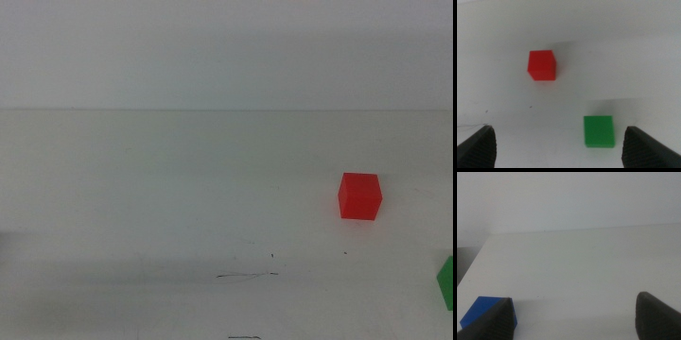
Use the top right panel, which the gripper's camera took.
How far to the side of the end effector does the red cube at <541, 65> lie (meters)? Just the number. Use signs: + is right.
-0.019
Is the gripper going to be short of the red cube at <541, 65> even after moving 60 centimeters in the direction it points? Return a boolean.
false
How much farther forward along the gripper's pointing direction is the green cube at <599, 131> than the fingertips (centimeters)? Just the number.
20.5
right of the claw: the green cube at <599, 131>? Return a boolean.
true
